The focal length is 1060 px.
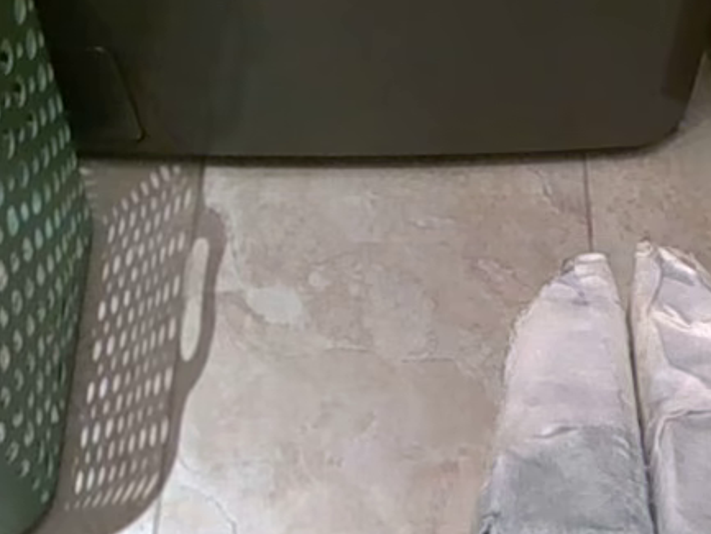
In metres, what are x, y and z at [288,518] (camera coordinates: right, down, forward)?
(-0.047, 0.181, 0.774)

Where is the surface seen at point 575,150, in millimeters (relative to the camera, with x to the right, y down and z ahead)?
(191, -102, 904)

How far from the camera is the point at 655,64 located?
2.679ft

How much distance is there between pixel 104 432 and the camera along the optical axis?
823 mm

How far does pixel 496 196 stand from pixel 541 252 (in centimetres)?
6.7

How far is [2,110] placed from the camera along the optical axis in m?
0.672

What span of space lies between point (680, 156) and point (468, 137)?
196mm

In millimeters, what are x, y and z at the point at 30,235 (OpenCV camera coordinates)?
(-205, -20, 727)

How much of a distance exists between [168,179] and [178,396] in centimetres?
20.6

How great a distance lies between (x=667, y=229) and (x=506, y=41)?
0.222 metres

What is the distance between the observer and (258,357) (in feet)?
2.782

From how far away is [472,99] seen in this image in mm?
852

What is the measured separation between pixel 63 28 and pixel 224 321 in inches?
9.60

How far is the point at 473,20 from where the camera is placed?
2.552 feet

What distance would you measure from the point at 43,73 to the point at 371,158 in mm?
294

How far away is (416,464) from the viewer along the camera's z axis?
79.1 cm

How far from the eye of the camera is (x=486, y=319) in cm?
85.1

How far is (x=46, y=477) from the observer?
775mm
